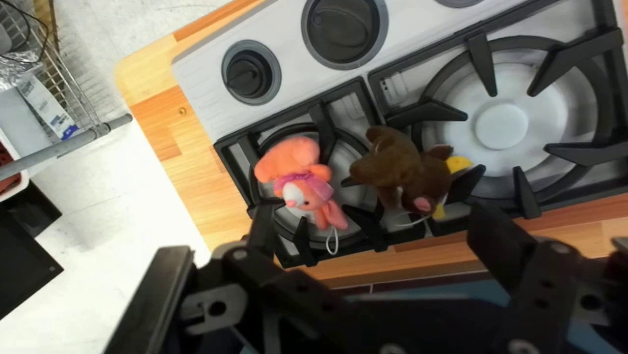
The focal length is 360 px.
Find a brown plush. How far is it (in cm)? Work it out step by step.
Pixel: (400, 167)
Edges: (359, 159), (449, 187)
Size in pixels = sqrt((449 - 359)**2 + (187 - 159)**2) = 94 px
Actual size ~ 6.1 cm
Depth = focal length * actual size / size in pixels = 360 * 6.1 / 94 = 23.4 cm
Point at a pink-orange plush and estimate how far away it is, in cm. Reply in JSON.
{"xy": [304, 182], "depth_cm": 26.7}
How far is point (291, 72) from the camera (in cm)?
27.0
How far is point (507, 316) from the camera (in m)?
0.08
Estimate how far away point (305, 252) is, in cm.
31.7
